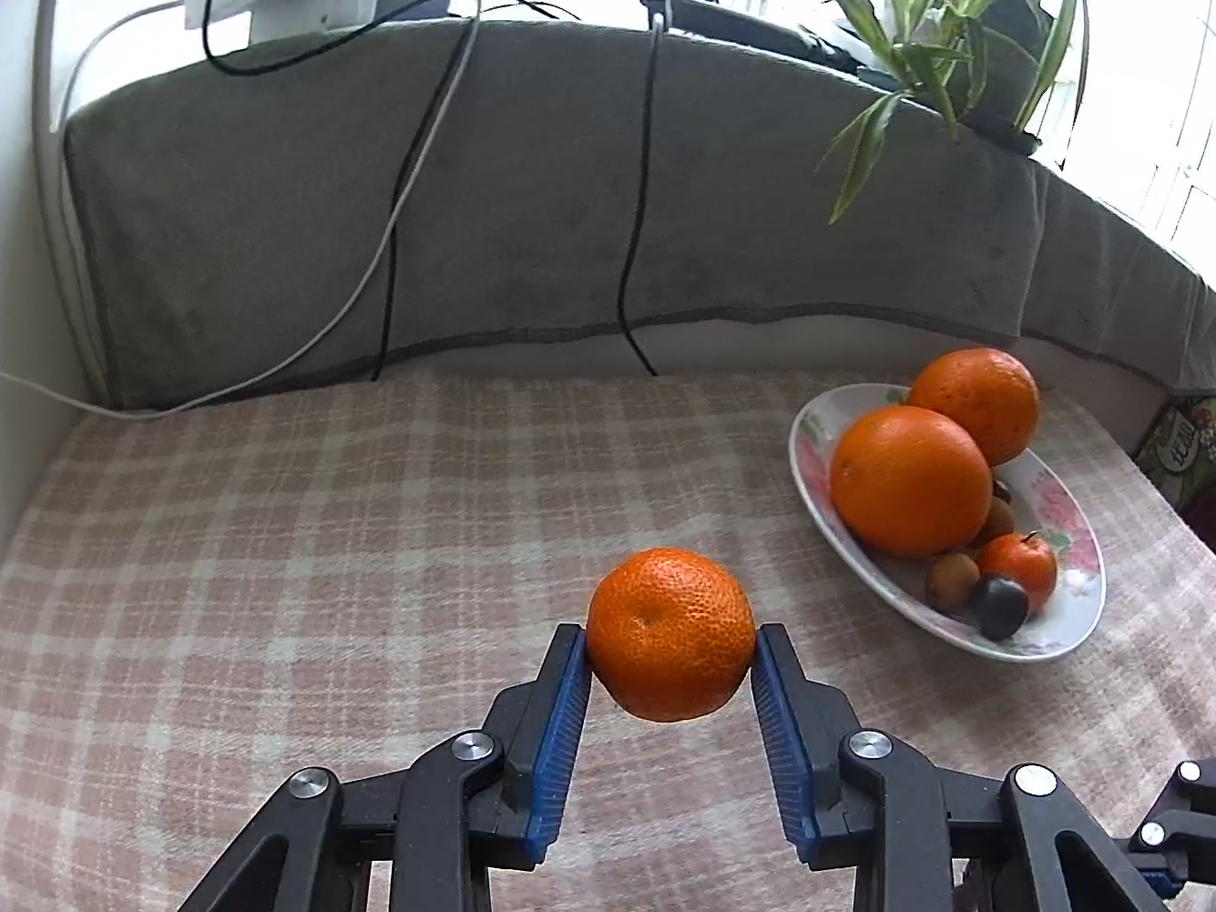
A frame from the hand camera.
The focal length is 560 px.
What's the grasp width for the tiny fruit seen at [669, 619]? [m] 0.035 meters
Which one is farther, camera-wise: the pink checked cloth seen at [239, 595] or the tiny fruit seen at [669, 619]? The pink checked cloth
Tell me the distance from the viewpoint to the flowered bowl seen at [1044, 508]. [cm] 26.4 centimeters
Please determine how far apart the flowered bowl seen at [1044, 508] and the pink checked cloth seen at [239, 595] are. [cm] 39.4 centimeters
